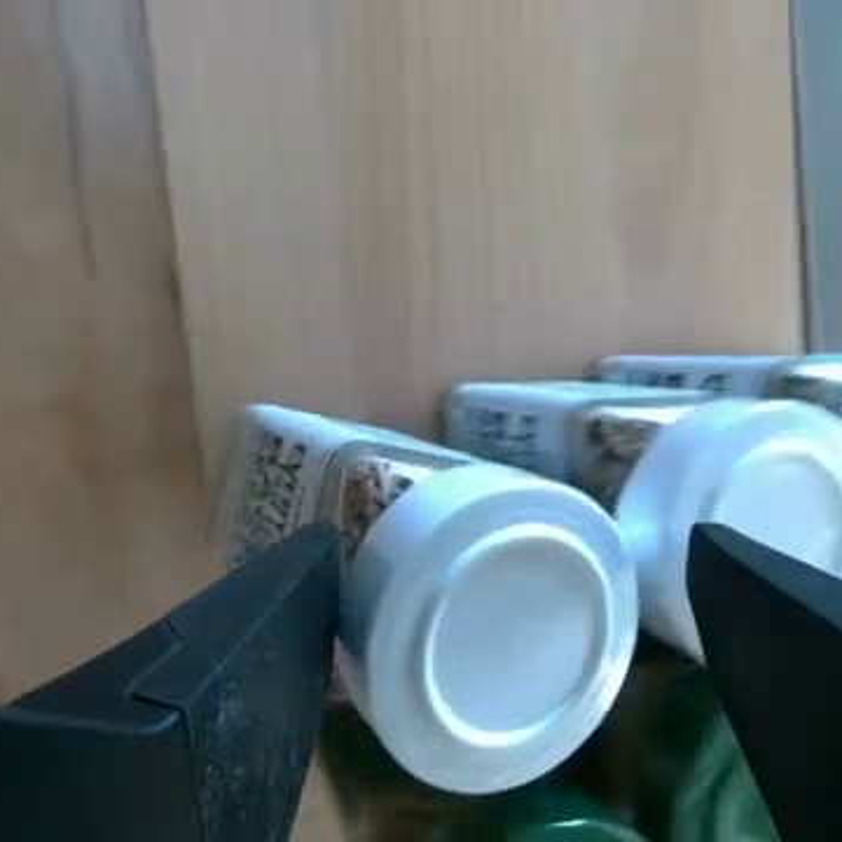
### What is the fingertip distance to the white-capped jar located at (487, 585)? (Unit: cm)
1.2 cm

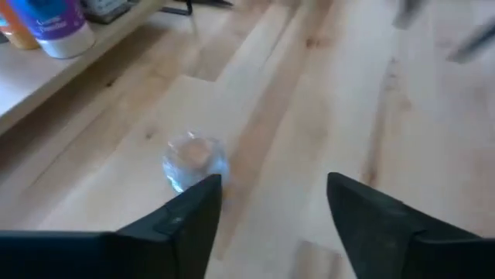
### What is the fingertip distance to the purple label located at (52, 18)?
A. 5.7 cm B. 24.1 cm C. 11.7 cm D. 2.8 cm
B

